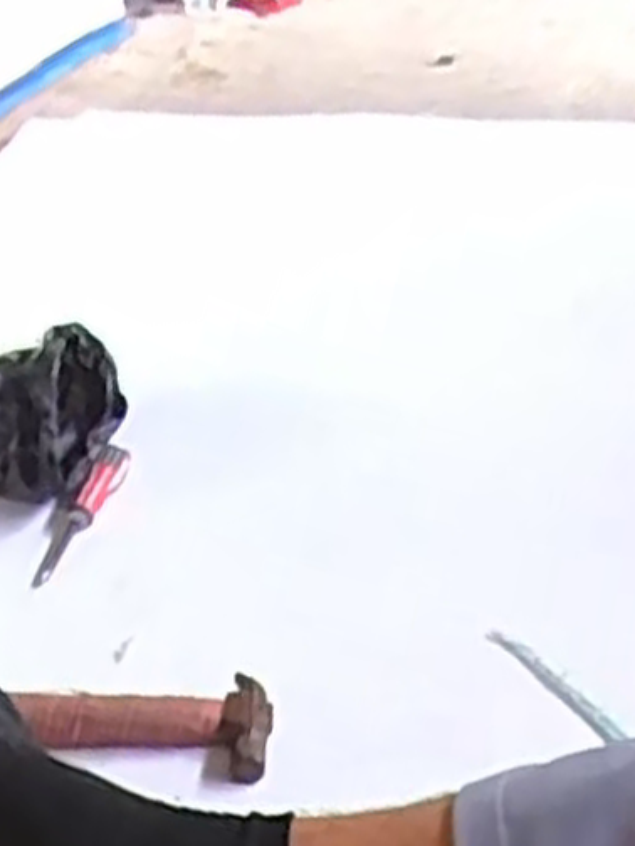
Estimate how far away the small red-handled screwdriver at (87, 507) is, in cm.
111.3
